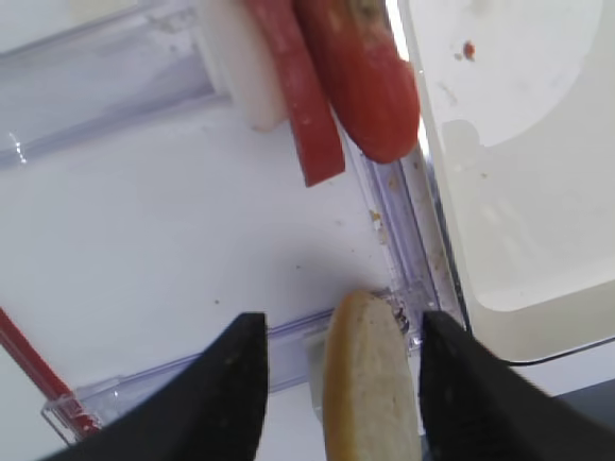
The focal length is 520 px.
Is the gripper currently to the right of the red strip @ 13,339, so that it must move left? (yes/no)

Yes.

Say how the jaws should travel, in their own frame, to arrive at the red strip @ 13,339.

Left by 0.138 m / down by 0.053 m / forward by 0.087 m.

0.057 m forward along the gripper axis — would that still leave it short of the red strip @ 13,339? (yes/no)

Yes.

